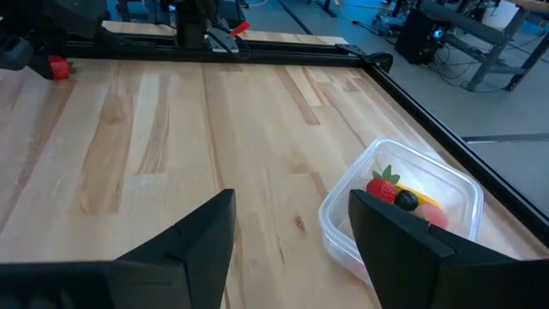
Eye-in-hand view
**After a vertical flip (top swapped with bottom), which half of the image would the red toy strawberry at column 380, row 187 be in, left or right?**
right

**Which way should the small round pink toy fruit at column 427, row 211 slide to reach the nearer side edge of the photo, left or right?**
right

**After mirroring the image top-to-bottom, is the small round pink toy fruit at column 427, row 211 on the right or left side?**
right

